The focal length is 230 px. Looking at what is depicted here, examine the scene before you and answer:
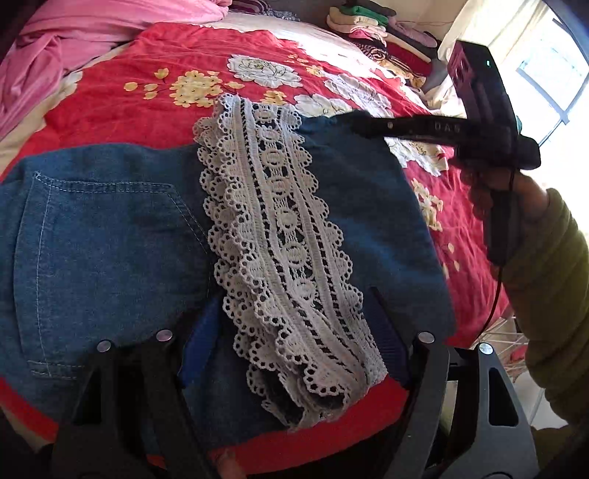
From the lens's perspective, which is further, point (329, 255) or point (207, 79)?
point (207, 79)

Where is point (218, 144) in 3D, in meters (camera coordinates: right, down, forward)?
(-0.044, -0.054, 0.121)

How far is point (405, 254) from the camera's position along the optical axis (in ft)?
0.508

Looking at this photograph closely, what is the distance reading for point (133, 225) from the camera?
0.326 feet

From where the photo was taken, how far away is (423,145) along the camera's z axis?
1.094 ft

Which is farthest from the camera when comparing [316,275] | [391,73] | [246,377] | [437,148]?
[391,73]

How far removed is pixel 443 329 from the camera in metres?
0.137

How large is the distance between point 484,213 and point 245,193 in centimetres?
21.5

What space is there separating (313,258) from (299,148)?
0.078m

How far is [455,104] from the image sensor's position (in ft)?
3.801

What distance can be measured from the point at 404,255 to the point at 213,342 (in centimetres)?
13.8

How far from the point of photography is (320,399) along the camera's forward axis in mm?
77

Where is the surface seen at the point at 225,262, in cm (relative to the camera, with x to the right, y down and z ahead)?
(-3.3, 1.3, 10.7)

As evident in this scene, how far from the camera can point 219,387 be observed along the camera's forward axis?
0.265 ft

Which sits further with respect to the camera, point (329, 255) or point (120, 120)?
point (120, 120)

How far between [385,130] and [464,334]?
0.715 ft

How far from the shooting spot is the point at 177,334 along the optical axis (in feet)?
0.237

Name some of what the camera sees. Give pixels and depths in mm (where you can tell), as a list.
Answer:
- stitched back pocket (96, 243)
- bright window (544, 74)
- crumpled pink sheet (55, 48)
- red bedspread (147, 81): 181 mm
- green sleeve (552, 294)
